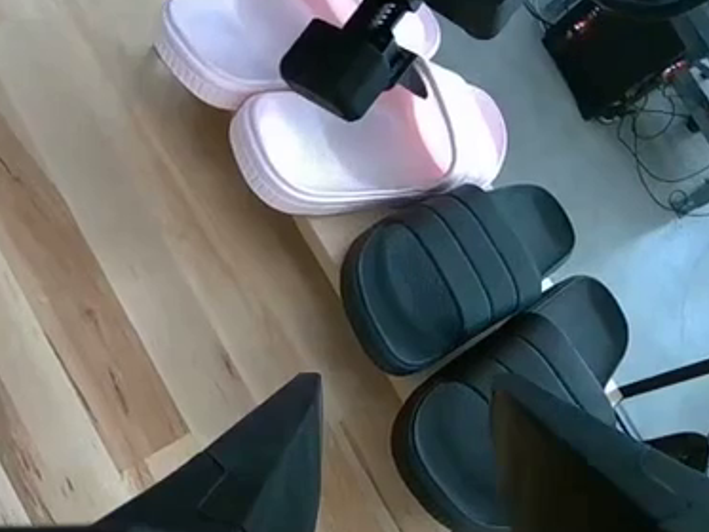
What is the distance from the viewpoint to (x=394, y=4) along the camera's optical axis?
1.158ft

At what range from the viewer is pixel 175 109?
43.5 cm

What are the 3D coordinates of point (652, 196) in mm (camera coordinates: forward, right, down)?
(2845, 1380, -319)

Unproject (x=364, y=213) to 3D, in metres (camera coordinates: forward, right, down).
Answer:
(0.425, 0.007, -0.035)

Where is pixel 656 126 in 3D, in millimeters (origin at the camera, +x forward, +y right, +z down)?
(3060, 1498, -690)

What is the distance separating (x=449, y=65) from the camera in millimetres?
2399

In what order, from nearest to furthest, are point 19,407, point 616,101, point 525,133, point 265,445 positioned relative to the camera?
point 265,445
point 19,407
point 525,133
point 616,101

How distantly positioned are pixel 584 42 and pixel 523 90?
44.3 cm

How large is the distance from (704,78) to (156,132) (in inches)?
118.38

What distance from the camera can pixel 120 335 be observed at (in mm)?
344

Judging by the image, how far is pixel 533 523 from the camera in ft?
0.278

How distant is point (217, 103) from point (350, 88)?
0.279 ft

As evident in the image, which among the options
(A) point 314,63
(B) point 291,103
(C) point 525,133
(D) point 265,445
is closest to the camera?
(D) point 265,445

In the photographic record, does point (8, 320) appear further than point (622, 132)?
No

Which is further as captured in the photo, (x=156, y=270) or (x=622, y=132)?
(x=622, y=132)

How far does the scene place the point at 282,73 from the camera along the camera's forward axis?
36.2cm

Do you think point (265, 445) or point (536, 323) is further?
point (536, 323)

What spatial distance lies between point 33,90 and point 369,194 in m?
0.217

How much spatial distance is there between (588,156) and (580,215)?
14.93 inches

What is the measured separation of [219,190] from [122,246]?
8.3 centimetres

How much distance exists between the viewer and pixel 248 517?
5.8 cm

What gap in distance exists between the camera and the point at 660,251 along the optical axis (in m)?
2.673

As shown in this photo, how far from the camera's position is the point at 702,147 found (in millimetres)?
3126
